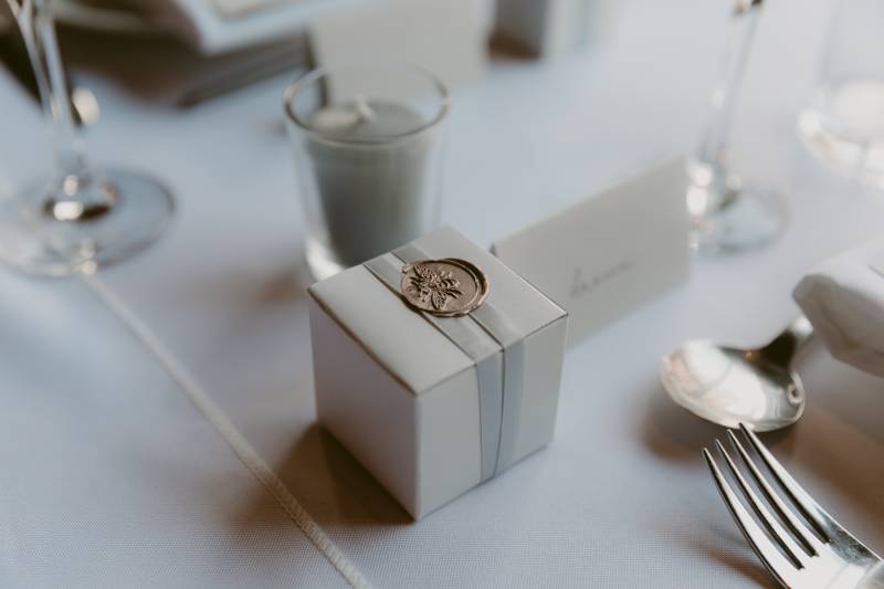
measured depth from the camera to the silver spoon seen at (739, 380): 38 centimeters
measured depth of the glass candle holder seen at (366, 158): 40 centimeters
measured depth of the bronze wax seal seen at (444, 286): 35 centimeters
